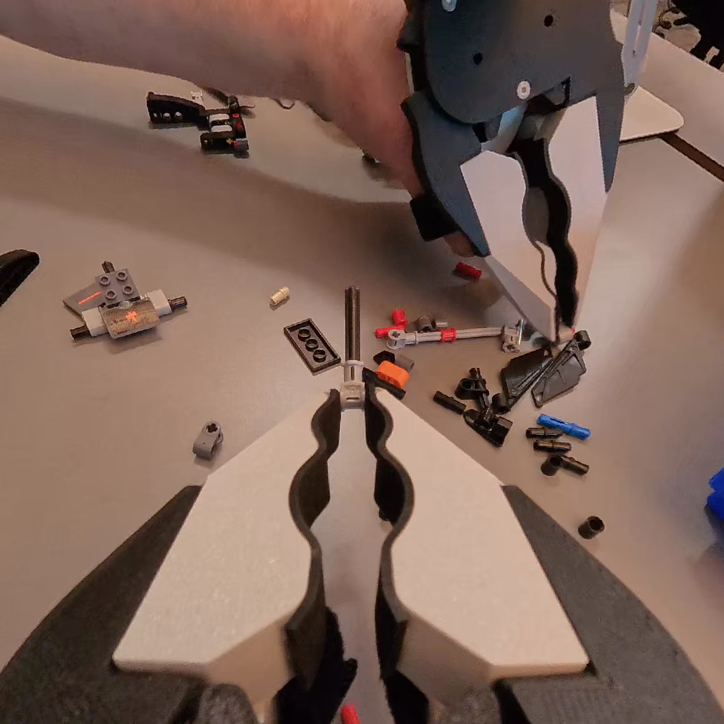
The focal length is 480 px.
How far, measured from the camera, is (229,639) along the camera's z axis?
0.06 meters

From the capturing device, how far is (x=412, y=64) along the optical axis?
0.711 feet

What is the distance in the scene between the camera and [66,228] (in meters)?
0.29

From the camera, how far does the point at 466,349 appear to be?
26.1 centimetres

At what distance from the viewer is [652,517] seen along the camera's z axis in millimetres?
204

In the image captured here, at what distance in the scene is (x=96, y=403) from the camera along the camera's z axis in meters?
0.21

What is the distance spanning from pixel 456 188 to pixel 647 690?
203 millimetres

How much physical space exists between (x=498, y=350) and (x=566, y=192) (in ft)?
0.26

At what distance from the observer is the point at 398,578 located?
71mm

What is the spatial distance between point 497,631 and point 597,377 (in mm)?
223

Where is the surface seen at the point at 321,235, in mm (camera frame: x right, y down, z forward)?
(-25, -73, 313)

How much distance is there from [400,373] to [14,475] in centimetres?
17.2

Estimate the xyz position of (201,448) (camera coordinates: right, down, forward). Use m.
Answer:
(-0.067, 0.038, 0.197)

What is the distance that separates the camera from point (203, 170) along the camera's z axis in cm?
34.7

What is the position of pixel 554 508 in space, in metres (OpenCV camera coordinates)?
(0.084, 0.066, 0.203)

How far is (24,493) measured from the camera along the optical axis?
18.3 cm
